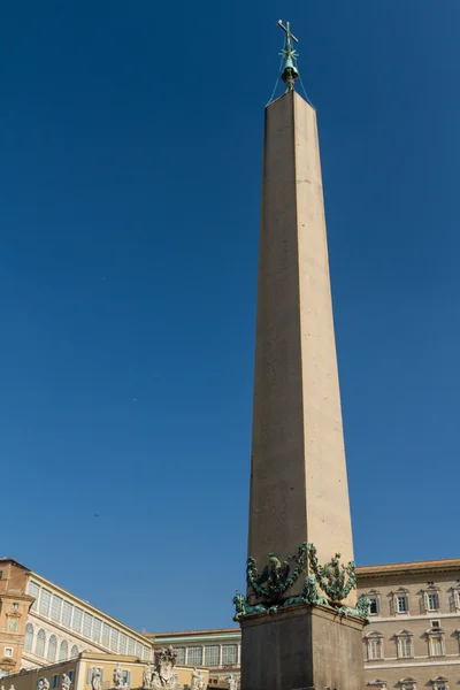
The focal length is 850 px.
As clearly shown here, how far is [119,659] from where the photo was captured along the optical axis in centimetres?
5838

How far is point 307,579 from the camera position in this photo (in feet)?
38.3

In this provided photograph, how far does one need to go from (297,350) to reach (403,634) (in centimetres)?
5150

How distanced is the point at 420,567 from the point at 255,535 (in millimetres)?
51770

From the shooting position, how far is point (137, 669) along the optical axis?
5953cm

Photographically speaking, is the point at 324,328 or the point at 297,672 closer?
the point at 297,672

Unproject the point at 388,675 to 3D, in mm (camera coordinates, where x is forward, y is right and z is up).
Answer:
(58906, 11020, -23043)

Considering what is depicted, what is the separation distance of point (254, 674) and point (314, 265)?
6.72 m

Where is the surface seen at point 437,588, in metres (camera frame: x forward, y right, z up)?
(60.25, 14.80, -17.34)

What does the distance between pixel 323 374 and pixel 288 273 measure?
1.92 metres

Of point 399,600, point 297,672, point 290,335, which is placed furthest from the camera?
point 399,600

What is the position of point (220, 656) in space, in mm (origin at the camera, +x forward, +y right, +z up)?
(71625, -828, -26361)

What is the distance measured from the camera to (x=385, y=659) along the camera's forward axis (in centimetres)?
5956

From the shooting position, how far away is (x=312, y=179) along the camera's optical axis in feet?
51.2

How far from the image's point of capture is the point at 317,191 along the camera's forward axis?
1568 cm

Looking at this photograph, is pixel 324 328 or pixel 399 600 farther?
pixel 399 600

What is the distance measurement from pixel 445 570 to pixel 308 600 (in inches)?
2068

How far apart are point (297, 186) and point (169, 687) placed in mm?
42802

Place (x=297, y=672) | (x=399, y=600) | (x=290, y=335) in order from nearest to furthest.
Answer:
(x=297, y=672), (x=290, y=335), (x=399, y=600)

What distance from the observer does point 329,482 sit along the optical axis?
12.8m

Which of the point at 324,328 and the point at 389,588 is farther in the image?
the point at 389,588

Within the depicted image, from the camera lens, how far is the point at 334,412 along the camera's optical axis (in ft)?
44.9

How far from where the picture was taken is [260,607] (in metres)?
12.3
